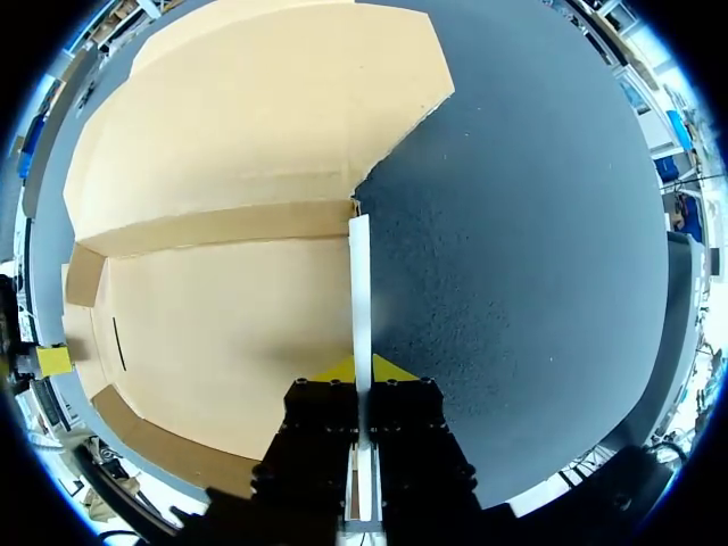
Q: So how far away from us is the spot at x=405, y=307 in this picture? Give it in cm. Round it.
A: 11
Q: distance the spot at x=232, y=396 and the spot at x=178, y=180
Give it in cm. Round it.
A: 12
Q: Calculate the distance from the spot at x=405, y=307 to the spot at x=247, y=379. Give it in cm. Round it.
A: 9
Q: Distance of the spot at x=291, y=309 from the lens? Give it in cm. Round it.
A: 10
